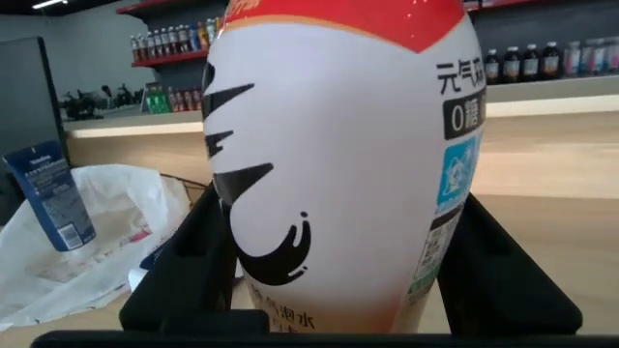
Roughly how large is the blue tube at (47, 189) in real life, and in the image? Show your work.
Physical size ~ 17.8 cm
Edge pixels: (29, 147), (73, 250)
Apparent size = sqrt((73 - 29)**2 + (250 - 147)**2) = 112 px
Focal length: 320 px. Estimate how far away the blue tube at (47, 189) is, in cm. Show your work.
Depth = focal length * physical size / apparent size = 320 * 17.8 / 112 = 50.9 cm
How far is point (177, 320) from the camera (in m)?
0.063
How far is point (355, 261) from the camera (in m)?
0.072
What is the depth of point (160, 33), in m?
2.136
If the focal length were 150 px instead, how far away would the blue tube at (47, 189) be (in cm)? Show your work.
Depth = focal length * physical size / apparent size = 150 * 17.8 / 112 = 23.8 cm
